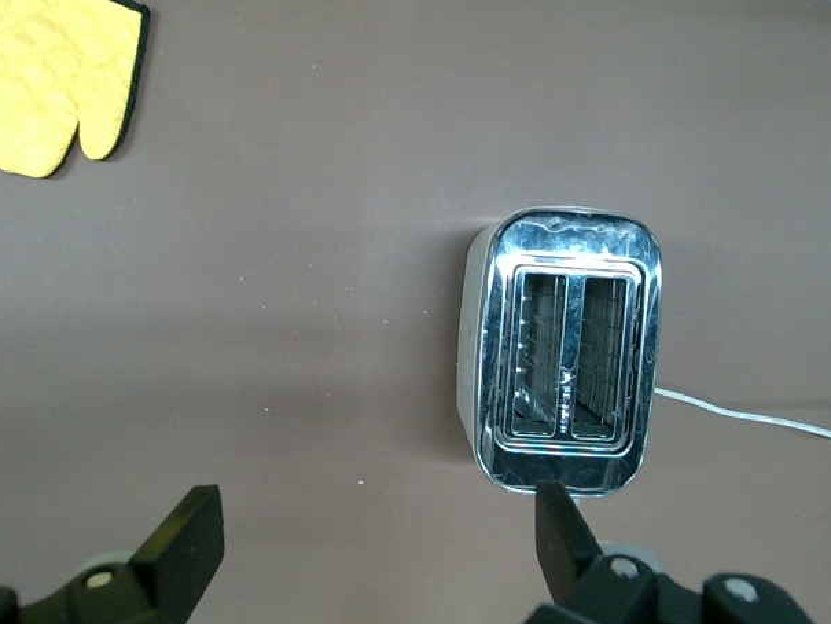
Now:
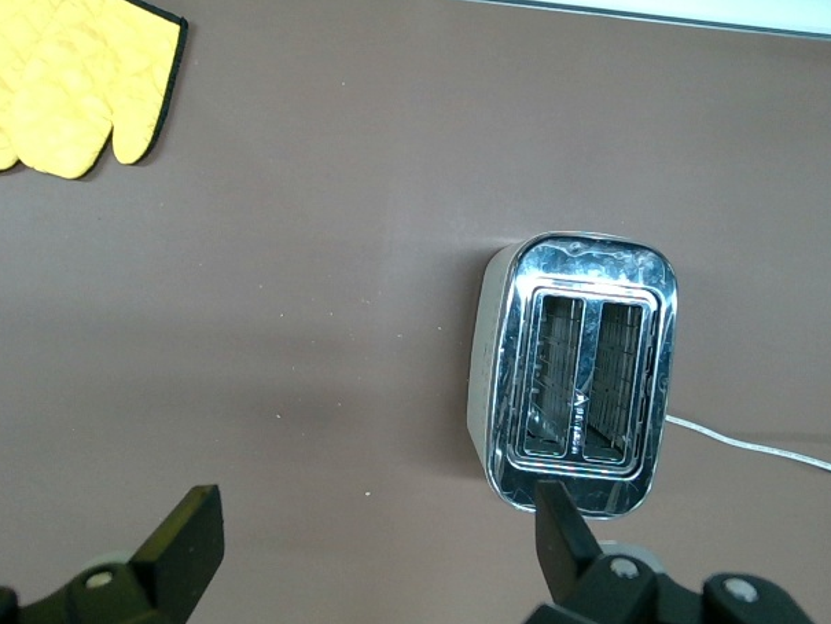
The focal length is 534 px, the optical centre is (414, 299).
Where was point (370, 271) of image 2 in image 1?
[351, 258]
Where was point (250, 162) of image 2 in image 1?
[223, 152]
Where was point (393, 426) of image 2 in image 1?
[383, 413]
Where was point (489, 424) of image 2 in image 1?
[476, 406]
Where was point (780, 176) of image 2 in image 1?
[765, 141]
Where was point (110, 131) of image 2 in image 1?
[76, 126]
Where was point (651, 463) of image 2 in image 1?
[642, 438]
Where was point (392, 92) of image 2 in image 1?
[364, 73]
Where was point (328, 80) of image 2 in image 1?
[299, 63]
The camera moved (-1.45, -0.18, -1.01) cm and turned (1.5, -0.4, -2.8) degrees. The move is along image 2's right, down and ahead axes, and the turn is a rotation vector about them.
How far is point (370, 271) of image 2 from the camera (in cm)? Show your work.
Same point in image 1: (351, 258)
Lens distortion: small
With the camera's turn undone = (351, 258) rotated by (-1.5, 0.4, 2.8) degrees = (357, 269)
Shift in x = 357 − 370 = -13 px
Pixels from centre = 357 − 414 = -57 px
Depth = (focal length × move right − pixels from centre × move ahead) / shift = (534 × (-1.45) − (-57) × (-1.01)) / (-13) = (-774.3 − 57.57) / (-13) = -831.87 / (-13) = 64.0 cm
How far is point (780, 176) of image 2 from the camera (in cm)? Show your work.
Same point in image 1: (765, 141)
Lens distortion: small
With the camera's turn undone = (765, 141) rotated by (-1.5, 0.4, 2.8) degrees = (775, 173)
Shift in x = 775 − 780 = -5 px, too small to triangulate
Depth by eye ≈ 63.6 cm
